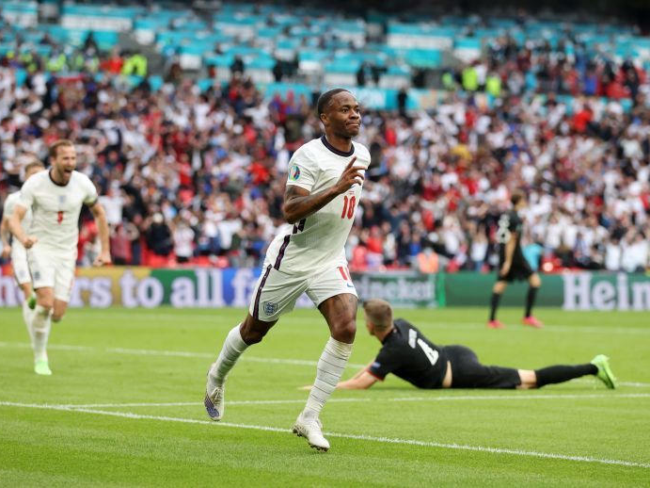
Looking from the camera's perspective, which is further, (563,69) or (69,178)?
(563,69)

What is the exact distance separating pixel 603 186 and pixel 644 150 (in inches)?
124

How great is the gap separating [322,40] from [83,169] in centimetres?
1691

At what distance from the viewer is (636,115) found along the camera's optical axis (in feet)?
149

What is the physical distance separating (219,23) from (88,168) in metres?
15.1

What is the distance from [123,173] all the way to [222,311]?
18.8 feet

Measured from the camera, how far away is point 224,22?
46.3 m

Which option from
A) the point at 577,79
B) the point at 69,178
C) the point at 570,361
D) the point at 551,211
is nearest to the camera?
the point at 69,178

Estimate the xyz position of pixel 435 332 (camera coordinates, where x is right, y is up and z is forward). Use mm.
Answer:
(2049, -1637, 23401)

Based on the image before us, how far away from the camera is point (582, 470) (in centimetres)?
806

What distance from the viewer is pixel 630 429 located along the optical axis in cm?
1041

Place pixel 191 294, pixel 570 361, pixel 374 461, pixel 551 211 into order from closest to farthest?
pixel 374 461 < pixel 570 361 < pixel 191 294 < pixel 551 211

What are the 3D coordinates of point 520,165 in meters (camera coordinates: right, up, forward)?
(6.24, 2.51, 40.12)

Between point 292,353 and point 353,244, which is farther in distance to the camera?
point 353,244

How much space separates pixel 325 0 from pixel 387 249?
19.7 meters

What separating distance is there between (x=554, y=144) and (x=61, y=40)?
16.7 meters

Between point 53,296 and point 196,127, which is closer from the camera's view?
point 53,296

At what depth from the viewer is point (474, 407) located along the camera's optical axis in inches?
467

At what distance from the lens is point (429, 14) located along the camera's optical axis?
53.5 m

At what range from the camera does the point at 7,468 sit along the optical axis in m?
7.97

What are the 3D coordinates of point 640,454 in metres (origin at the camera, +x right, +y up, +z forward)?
(2.23, -1.49, 8.90)

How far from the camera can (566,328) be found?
2479 cm

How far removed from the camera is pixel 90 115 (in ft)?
113
